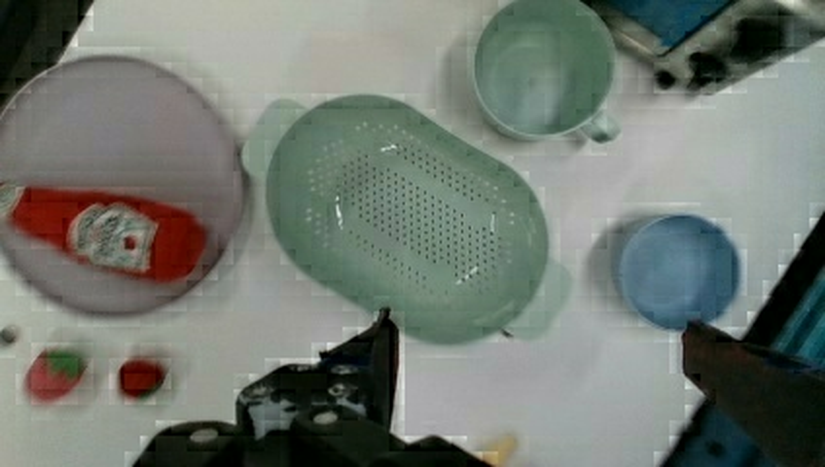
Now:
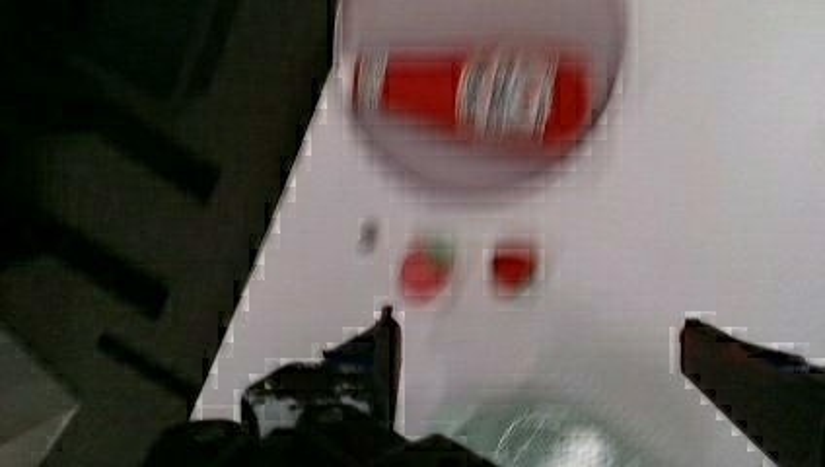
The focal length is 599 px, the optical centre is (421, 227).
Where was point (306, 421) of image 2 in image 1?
on the gripper
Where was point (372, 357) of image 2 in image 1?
on the gripper
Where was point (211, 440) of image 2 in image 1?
on the gripper
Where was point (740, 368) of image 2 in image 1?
on the gripper
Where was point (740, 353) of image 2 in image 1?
on the gripper
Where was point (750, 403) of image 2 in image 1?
on the gripper
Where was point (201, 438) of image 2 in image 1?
on the gripper
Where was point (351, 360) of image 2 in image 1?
on the gripper
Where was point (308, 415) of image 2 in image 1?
on the gripper
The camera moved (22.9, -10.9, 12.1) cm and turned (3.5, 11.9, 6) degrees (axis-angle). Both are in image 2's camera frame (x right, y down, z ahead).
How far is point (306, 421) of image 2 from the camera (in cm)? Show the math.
In image 1: it moves with the camera, so can't triangulate
Depth ~ 10.1 cm
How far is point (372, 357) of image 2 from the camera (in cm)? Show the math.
In image 1: it moves with the camera, so can't triangulate
Depth ~ 12.8 cm
